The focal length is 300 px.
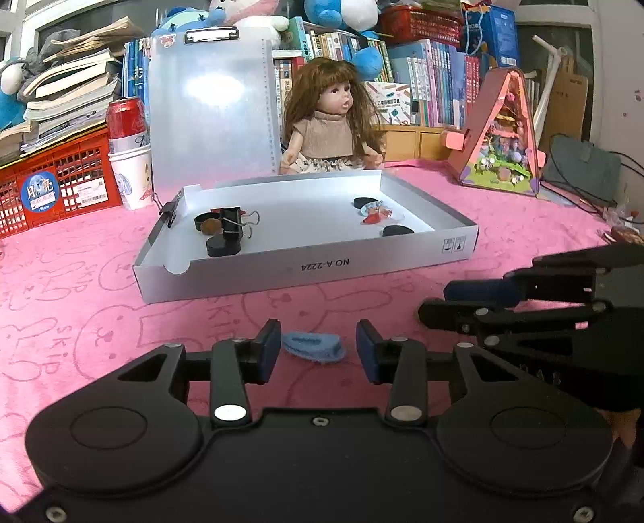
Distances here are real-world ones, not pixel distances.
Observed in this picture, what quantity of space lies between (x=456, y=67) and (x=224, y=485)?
872 mm

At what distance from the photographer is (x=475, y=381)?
0.067 meters

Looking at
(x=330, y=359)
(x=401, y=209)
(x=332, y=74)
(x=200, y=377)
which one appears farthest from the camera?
(x=332, y=74)

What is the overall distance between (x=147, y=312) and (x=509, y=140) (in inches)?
24.41

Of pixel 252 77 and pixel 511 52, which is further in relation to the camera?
pixel 511 52

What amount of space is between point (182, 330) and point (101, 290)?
11.3cm

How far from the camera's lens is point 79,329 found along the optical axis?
6.90 inches

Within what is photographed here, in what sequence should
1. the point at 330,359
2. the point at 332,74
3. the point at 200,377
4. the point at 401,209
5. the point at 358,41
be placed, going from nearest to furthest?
the point at 200,377 → the point at 330,359 → the point at 401,209 → the point at 332,74 → the point at 358,41

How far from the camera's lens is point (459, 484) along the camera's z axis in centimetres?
3.7

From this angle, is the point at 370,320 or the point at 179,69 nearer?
the point at 370,320

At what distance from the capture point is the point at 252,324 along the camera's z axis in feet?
0.643

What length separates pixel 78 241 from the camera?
31.4 centimetres

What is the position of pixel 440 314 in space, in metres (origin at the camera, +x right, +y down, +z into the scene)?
(0.072, 0.037, 0.168)

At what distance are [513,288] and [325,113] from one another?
0.430 meters

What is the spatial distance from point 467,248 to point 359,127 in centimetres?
33.5

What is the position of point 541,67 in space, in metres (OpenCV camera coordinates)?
(0.688, -0.579, 0.606)

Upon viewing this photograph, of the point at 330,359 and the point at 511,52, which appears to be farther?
the point at 511,52

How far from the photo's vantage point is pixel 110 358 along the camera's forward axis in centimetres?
15.6

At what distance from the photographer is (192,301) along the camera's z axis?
0.214 metres

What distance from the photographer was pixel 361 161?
1.715 ft

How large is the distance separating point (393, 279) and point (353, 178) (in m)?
0.239

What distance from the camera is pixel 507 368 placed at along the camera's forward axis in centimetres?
7.2

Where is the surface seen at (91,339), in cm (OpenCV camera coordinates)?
(-17.0, 6.4, 16.8)
